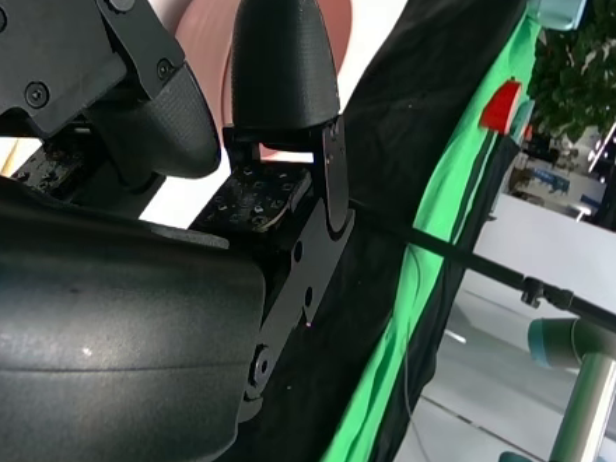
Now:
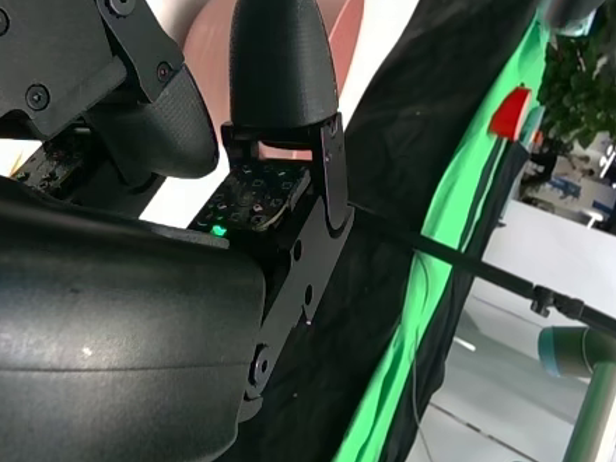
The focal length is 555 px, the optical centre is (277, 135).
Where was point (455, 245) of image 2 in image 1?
[447, 238]
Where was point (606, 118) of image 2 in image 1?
[595, 113]
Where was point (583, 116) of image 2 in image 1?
[572, 111]
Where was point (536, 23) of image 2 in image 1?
[527, 17]
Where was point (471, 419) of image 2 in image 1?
[461, 410]
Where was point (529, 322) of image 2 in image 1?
[519, 314]
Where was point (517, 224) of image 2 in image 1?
[507, 217]
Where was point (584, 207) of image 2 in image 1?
[573, 202]
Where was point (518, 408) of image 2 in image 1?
[508, 399]
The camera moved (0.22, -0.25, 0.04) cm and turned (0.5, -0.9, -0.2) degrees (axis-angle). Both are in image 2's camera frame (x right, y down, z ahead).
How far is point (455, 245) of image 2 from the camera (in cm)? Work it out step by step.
In image 1: (447, 238)
Lens distortion: small
Without the rotation = (447, 238) rotated by (-0.5, 0.9, 0.2) degrees = (457, 244)
Parallax in x = 457 - 455 = 2 px, too small to triangulate
Depth ≈ 101.9 cm
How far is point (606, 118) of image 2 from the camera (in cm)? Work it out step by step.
In image 1: (595, 113)
Lens distortion: small
Without the rotation = (595, 113) rotated by (-0.5, 0.9, 0.2) degrees = (607, 119)
Parallax in x = 607 - 606 = 1 px, too small to triangulate
Depth ≈ 290.1 cm
